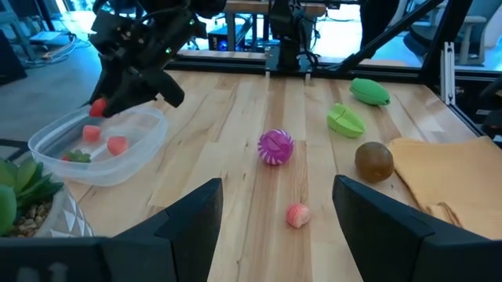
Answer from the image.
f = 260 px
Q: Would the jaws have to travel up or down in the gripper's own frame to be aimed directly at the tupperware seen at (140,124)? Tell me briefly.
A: The gripper should go down.
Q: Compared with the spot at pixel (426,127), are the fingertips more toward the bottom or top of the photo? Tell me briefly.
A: The fingertips are nearer the bottom of the photo than the spot at pixel (426,127).
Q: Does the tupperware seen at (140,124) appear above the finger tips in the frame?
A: Yes.
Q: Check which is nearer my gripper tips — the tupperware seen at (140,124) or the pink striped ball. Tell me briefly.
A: The answer is the pink striped ball.
